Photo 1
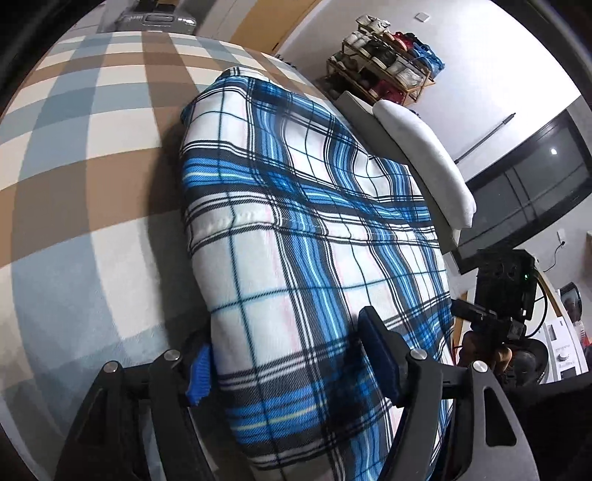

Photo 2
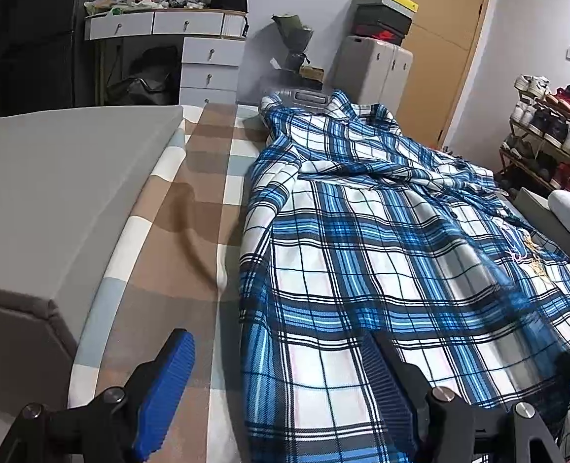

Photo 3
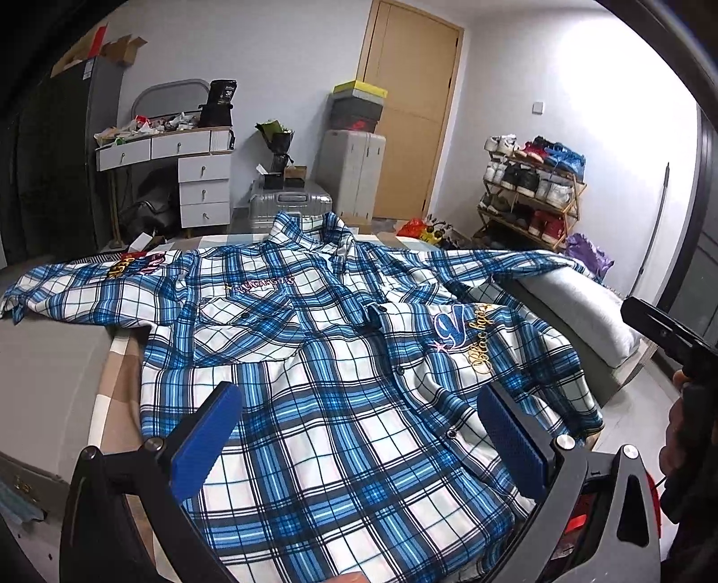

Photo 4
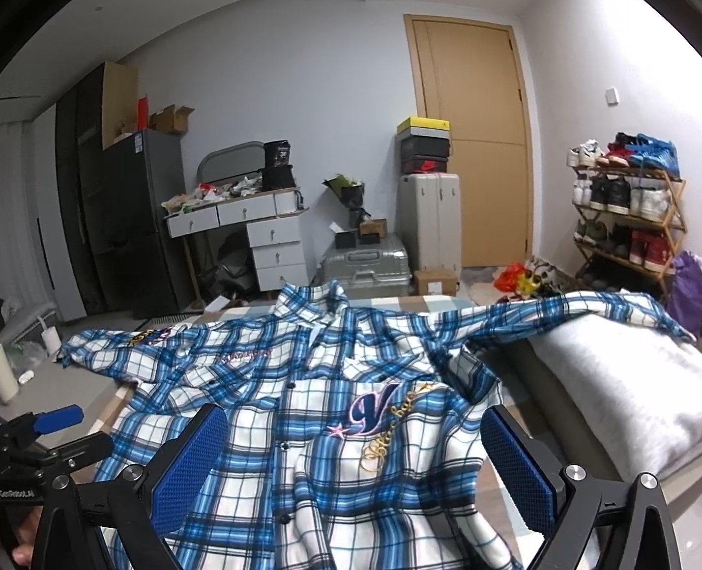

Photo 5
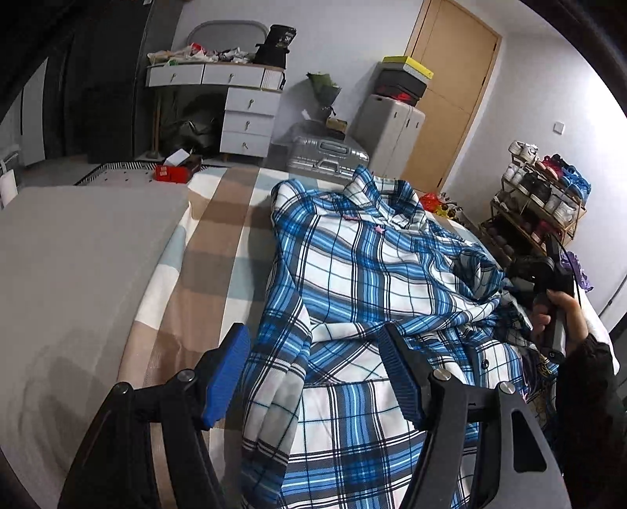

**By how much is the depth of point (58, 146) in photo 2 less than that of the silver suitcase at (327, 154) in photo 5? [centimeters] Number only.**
100.3

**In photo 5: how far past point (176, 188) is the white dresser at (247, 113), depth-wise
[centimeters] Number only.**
96.7

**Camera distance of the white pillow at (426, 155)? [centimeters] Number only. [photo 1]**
30.6

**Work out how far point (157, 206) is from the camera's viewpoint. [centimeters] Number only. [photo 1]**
10.0

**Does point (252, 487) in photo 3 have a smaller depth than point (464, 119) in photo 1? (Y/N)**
Y

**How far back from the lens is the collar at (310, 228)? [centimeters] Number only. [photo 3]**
57.1

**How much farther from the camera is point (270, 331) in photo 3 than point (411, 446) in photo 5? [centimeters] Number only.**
17.7

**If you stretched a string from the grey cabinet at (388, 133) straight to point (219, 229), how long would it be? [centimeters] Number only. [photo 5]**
142.9

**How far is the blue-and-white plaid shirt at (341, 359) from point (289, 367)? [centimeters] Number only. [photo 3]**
5.3

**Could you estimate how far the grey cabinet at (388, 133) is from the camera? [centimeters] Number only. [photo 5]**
128.1

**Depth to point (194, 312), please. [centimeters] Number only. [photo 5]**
16.7

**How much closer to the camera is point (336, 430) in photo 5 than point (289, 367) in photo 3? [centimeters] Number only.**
11.5

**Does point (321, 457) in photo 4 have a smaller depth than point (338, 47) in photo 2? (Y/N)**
Y

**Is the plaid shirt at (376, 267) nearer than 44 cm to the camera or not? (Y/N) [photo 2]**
Y

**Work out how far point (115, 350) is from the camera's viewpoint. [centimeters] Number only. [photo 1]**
6.3

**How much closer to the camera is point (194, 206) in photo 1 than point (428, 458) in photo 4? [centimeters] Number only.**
14.8

